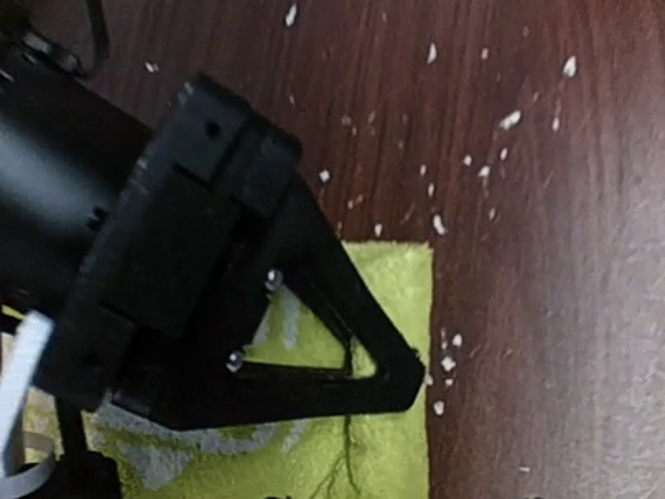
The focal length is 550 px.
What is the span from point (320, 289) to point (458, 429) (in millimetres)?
72

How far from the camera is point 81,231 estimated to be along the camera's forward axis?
10.7cm

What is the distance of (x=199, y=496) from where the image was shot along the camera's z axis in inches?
7.00

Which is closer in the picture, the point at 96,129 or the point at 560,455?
the point at 96,129

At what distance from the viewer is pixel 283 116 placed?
0.213 meters

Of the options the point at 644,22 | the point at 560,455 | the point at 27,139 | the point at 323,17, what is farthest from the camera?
the point at 323,17

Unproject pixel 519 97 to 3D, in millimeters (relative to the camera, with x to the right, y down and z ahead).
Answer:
(68, -56, 189)

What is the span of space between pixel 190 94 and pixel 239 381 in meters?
0.065

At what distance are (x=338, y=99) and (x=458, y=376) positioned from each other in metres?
0.112

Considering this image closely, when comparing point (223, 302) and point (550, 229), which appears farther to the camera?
point (550, 229)

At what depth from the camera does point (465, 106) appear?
0.638 ft

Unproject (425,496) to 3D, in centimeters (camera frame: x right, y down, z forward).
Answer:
(2.8, 7.9, 16.3)

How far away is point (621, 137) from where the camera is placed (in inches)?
6.95

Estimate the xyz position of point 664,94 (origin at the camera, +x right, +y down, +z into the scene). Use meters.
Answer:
(0.123, -0.058, 0.175)

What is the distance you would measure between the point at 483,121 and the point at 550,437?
0.372ft

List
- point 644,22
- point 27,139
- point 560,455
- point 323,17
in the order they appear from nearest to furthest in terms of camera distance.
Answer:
point 27,139
point 560,455
point 644,22
point 323,17

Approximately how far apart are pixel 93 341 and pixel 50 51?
74 millimetres

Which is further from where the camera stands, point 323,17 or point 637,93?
point 323,17

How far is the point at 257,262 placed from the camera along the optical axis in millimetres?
122

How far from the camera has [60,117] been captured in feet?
0.350

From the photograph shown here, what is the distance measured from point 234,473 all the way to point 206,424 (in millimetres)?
69

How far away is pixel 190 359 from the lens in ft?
0.377

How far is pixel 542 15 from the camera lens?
7.63 inches
